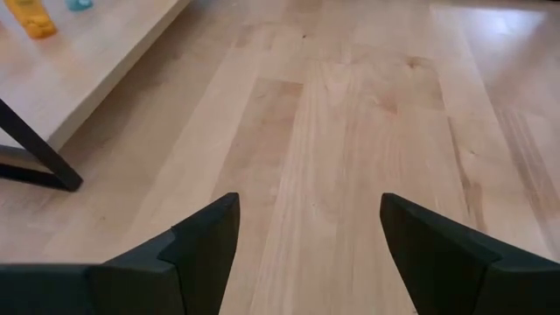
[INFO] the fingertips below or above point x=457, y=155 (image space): below
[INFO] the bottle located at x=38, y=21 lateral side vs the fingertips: left
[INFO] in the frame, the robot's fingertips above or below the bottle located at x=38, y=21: below
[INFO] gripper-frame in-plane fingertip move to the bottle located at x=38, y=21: left 223 millimetres / up 86 millimetres
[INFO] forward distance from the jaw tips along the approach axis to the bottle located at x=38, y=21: 173 millimetres
